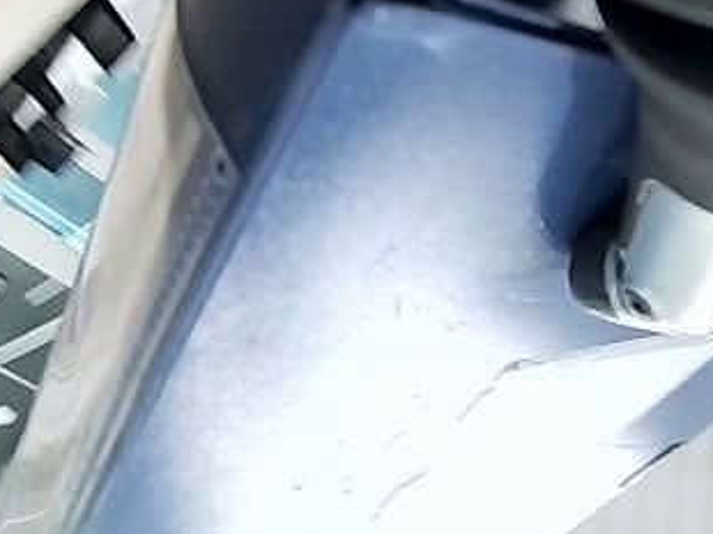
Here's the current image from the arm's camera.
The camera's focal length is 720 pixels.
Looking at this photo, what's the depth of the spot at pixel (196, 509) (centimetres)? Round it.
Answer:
Around 13 cm.
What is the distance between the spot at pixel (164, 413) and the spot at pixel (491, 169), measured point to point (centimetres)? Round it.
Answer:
Around 6 cm.
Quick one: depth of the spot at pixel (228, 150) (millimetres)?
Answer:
Around 85 mm.
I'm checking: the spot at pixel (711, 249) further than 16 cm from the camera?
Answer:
No.
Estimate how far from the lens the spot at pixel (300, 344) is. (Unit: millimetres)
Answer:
Around 109 mm.
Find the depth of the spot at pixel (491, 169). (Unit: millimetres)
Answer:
Around 98 mm.
